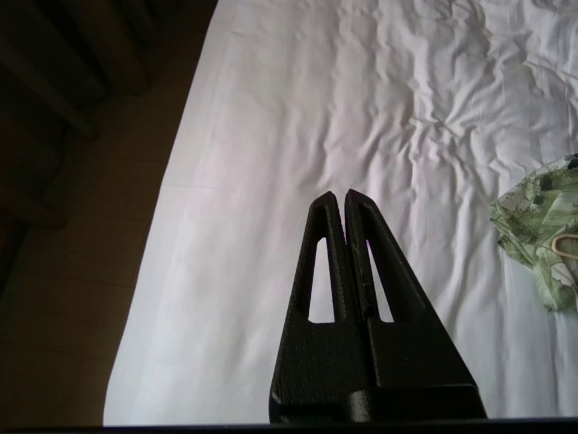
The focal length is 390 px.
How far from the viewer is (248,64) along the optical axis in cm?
63.3

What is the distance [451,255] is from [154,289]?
0.396 m

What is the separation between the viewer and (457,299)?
483mm

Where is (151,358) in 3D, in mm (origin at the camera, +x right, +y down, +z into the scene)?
(-171, 176, 483)

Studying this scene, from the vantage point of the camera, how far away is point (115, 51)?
1219mm

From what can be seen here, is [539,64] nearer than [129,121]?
Yes

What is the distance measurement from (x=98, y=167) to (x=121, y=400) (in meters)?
1.018

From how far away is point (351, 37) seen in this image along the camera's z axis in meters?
0.641

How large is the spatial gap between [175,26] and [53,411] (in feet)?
4.485

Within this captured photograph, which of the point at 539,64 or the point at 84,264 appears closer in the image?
the point at 539,64

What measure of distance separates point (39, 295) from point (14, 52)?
666 millimetres

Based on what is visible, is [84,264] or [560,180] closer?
[560,180]

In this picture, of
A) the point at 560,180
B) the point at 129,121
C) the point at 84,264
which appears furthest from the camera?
the point at 129,121

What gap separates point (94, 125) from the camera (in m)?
1.378

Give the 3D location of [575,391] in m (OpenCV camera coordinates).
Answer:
(0.340, 0.207, 0.434)

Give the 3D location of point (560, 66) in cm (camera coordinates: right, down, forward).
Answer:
(43.6, -24.1, 59.7)

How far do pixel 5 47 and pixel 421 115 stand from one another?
3.256 ft

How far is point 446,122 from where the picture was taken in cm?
57.9

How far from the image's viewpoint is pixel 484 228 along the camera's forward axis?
514 mm

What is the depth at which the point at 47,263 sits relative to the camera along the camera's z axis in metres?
1.195

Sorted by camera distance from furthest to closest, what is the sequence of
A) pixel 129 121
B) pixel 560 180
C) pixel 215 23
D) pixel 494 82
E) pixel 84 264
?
pixel 129 121 → pixel 84 264 → pixel 215 23 → pixel 494 82 → pixel 560 180

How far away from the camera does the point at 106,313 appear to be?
112.4 centimetres

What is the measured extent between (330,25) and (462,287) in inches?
18.60
